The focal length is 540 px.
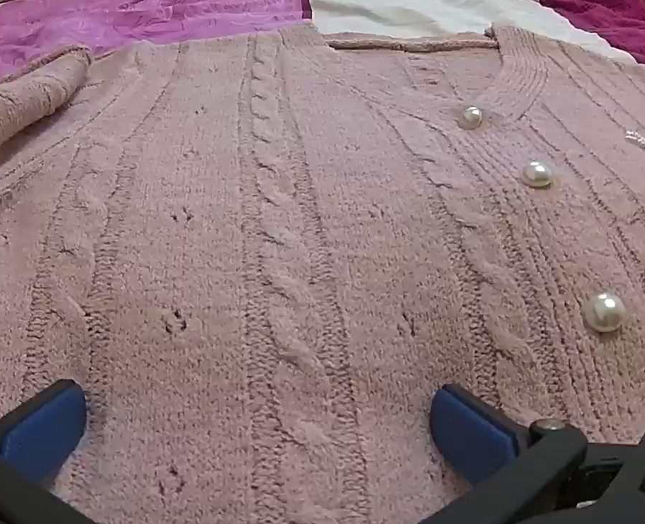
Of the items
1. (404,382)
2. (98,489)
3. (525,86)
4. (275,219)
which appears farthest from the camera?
(525,86)

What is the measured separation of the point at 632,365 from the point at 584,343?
0.059 feet

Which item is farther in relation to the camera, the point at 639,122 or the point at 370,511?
the point at 639,122

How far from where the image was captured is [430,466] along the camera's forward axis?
4.91 inches

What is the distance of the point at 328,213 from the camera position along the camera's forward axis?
0.191m

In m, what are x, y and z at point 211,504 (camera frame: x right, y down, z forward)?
(-0.025, 0.057, 0.115)

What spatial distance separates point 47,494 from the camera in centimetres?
6.5

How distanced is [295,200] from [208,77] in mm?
142

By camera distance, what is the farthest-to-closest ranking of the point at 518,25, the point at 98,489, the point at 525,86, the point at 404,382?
the point at 518,25
the point at 525,86
the point at 404,382
the point at 98,489

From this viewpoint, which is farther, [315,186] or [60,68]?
[60,68]

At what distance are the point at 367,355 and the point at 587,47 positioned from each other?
1.287 ft

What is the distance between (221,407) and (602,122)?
0.850 ft

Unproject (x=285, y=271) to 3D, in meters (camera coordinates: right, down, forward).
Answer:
(-0.011, 0.003, 0.168)

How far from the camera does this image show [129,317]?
151mm

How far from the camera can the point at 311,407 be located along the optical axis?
137 mm

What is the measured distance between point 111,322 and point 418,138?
160 mm

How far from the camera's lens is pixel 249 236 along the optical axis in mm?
180

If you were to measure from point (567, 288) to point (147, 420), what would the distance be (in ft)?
0.438

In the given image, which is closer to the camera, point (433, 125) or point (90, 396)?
point (90, 396)

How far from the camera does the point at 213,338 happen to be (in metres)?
0.149

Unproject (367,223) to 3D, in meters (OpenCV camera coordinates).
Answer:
(0.016, -0.013, 0.188)

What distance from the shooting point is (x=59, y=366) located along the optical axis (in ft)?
0.438

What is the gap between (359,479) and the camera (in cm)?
12.3
